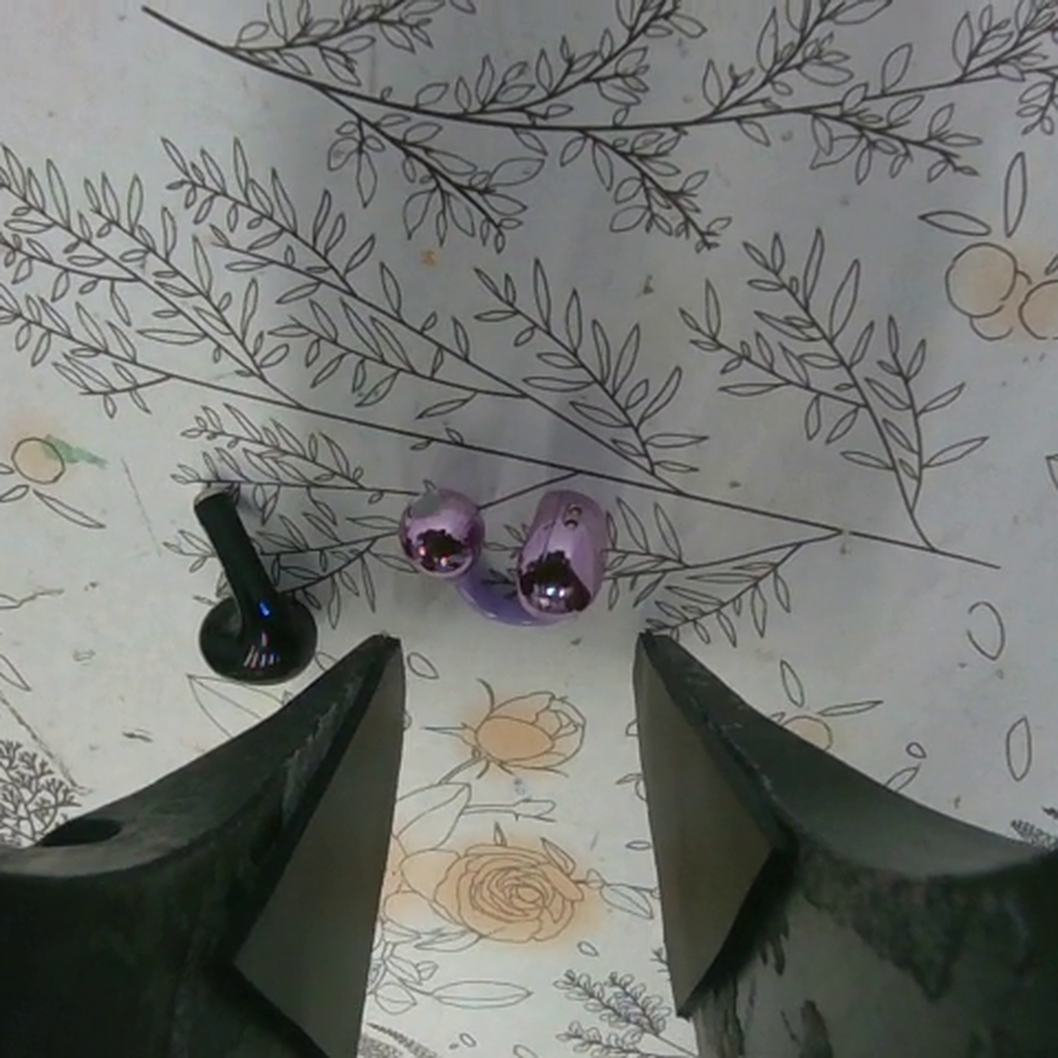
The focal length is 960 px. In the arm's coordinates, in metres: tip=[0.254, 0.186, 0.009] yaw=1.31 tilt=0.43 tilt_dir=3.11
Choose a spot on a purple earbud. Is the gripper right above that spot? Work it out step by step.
Purple earbud: at (439, 534)
Going straight down, the gripper lands at: (522, 634)
Offset right in the image ≈ -0.011 m
Offset up in the image ≈ 0.021 m
Image right, in the arm's axes = (cos(yaw), sin(yaw)) = (cos(1.31), sin(1.31)) = (0.258, 0.966)
Image up, in the arm's axes = (-sin(yaw), cos(yaw)) = (-0.966, 0.258)
Move = offset right × image right + offset up × image up = -0.011 × (0.258, 0.966) + 0.021 × (-0.966, 0.258) = (-0.023, -0.005) m
New position = tip + move = (0.254, 0.186) + (-0.023, -0.005) = (0.231, 0.181) m
Length of the move = √((-0.023)² + (-0.005)²) = 0.024 m
Lined up (within 0.02 m)? 0.024 ≥ 0.02, so no
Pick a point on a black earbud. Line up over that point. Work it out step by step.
Black earbud: at (256, 627)
Going straight down, the gripper lands at: (522, 634)
Offset right in the image ≈ -0.039 m
Offset up in the image ≈ 0.006 m
Image right, in the arm's axes = (cos(yaw), sin(yaw)) = (cos(1.31), sin(1.31)) = (0.258, 0.966)
Image up, in the arm's axes = (-sin(yaw), cos(yaw)) = (-0.966, 0.258)
Move = offset right × image right + offset up × image up = -0.039 × (0.258, 0.966) + 0.006 × (-0.966, 0.258) = (-0.016, -0.036) m
New position = tip + move = (0.254, 0.186) + (-0.016, -0.036) = (0.238, 0.150) m
Length of the move = √((-0.016)² + (-0.036)²) = 0.039 m
Lined up already (within 0.02 m)? 0.039 ≥ 0.02, so no
